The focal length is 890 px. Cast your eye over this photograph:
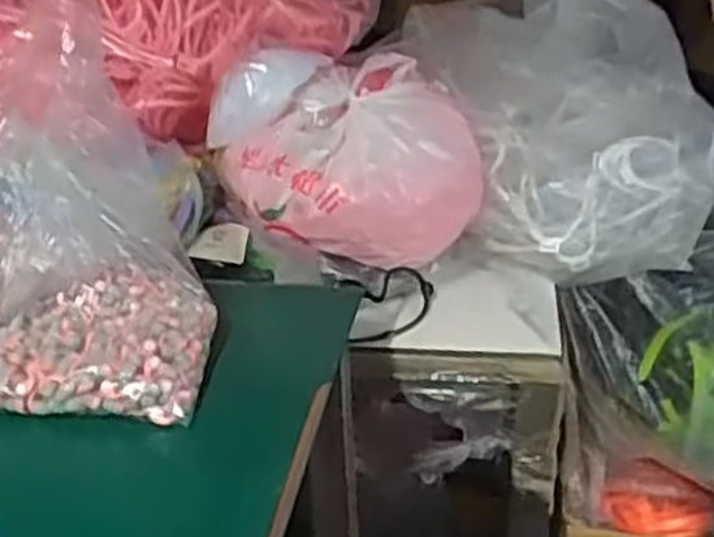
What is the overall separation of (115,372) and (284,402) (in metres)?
0.28

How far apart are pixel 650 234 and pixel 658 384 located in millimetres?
157

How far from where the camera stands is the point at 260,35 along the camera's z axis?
0.93 metres

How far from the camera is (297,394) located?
2.833 ft

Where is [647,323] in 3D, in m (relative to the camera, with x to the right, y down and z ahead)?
(0.296, 0.056, 0.914)

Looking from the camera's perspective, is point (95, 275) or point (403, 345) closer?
point (95, 275)

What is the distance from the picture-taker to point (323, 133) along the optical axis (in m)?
0.81

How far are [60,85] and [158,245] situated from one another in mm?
145

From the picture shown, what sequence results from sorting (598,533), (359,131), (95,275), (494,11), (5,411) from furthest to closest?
(494,11)
(598,533)
(359,131)
(95,275)
(5,411)

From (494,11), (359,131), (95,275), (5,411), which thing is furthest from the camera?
(494,11)

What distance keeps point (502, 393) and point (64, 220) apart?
424 mm

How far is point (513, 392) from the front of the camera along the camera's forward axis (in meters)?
0.83

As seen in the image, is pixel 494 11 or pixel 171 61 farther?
pixel 494 11

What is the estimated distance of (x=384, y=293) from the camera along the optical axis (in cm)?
90.7

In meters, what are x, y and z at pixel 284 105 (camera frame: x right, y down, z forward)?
(-0.074, -0.164, 0.904)

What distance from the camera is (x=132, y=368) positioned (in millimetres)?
613

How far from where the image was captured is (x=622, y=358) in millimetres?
924

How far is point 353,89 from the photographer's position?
2.925 ft

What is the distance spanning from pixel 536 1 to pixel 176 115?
1.223ft

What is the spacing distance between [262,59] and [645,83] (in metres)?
0.46

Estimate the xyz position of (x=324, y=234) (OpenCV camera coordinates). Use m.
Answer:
(-0.031, -0.032, 0.841)

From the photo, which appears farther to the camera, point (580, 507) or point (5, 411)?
point (580, 507)
